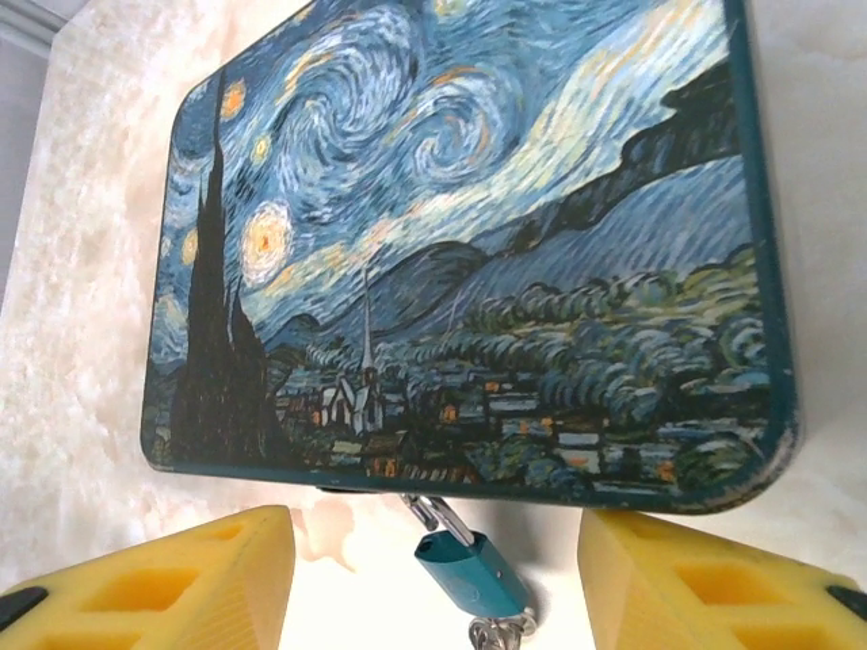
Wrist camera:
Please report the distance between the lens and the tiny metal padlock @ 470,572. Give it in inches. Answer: It's about 5.5 in away.
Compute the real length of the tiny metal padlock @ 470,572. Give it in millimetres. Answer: Estimated 30 mm.
